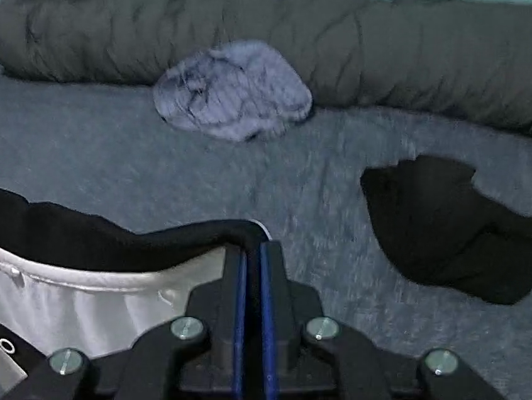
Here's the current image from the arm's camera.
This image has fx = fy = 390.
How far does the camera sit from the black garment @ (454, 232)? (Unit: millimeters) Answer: 451 mm
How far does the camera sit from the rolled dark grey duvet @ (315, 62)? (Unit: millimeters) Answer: 746 mm
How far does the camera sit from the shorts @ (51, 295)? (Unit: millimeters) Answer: 131 mm
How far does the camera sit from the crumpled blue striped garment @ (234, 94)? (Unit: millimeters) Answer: 740 mm
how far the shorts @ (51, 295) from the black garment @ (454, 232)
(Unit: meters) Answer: 0.474 m
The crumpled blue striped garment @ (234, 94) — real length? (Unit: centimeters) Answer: 29.4 cm
